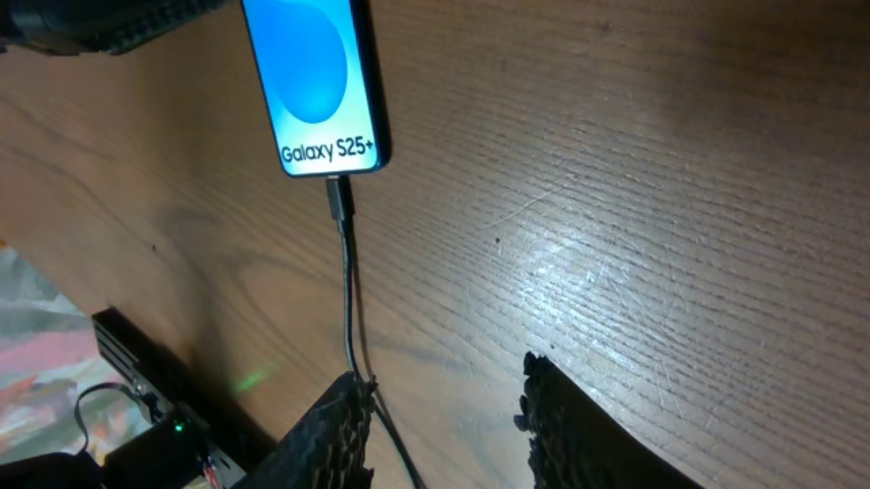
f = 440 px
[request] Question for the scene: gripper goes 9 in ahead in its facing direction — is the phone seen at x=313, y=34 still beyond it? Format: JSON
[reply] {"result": false}
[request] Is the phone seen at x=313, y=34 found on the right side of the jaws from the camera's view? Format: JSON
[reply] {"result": false}
